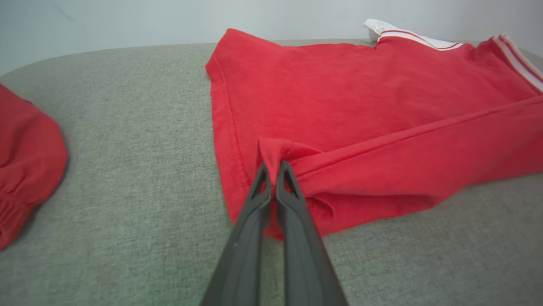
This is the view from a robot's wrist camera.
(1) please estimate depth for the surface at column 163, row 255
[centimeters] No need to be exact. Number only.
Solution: 11
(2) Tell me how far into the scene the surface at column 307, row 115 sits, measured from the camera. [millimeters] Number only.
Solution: 173
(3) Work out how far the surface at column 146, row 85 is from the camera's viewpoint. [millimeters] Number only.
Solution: 202
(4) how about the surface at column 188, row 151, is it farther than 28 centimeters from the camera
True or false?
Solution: False.
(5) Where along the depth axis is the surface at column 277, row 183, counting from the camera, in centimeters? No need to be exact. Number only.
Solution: 9
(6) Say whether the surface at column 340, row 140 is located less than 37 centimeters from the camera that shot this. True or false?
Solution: True.
